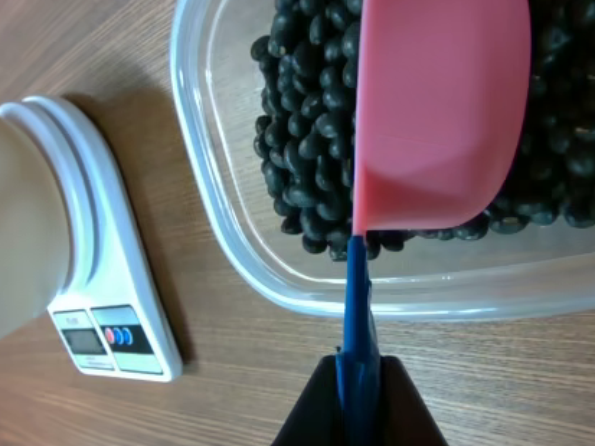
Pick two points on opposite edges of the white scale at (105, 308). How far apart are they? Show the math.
Real size ≈ 21.2 cm
Edges: (36, 97), (128, 377)
Size in the image = √((128 − 36)² + (377 − 97)²) = 295 px
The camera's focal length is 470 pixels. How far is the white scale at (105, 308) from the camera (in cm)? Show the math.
Distance from the camera = focal length × real size ÷ size in the image = 470 × 21.2 ÷ 295 = 33.8 cm
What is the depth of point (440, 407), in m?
0.217
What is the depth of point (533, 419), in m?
0.191
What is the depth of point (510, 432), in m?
0.199
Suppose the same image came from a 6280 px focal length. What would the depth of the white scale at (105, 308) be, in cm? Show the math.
Distance from the camera = focal length × real size ÷ size in the image = 6280 × 21.2 ÷ 295 = 451.3 cm
